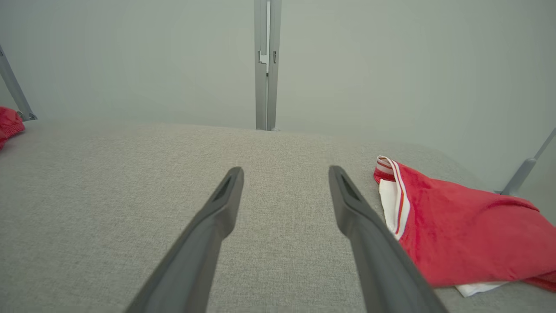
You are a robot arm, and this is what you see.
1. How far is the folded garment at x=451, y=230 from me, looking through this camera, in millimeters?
227 millimeters
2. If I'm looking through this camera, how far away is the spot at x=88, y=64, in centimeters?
68.6 centimeters
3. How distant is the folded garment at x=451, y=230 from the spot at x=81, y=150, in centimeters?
54.4 centimeters
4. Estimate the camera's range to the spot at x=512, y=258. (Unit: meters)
0.202 meters
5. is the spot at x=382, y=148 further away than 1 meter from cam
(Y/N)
N
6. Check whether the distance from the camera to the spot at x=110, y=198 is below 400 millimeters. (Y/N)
Y
